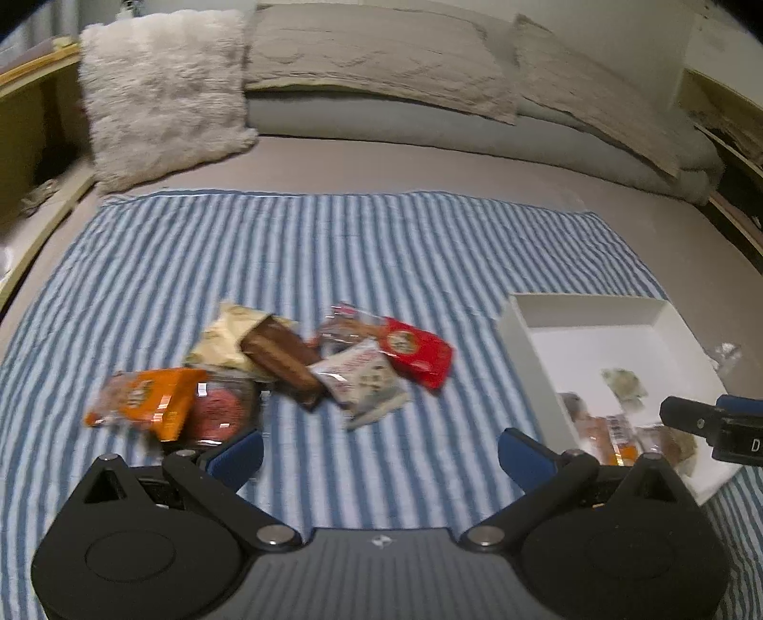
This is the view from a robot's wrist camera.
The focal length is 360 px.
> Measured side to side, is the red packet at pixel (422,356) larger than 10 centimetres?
No
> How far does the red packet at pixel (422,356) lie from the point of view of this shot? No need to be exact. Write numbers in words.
Thirty-three centimetres
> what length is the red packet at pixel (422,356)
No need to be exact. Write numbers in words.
Seven centimetres
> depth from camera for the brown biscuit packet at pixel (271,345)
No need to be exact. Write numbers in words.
Thirty centimetres
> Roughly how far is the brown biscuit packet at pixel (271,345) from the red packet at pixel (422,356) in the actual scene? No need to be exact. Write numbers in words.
Fourteen centimetres
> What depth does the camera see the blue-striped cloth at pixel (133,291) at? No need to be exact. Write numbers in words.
Thirty-four centimetres
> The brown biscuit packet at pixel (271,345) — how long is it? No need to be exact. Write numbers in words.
Eight centimetres
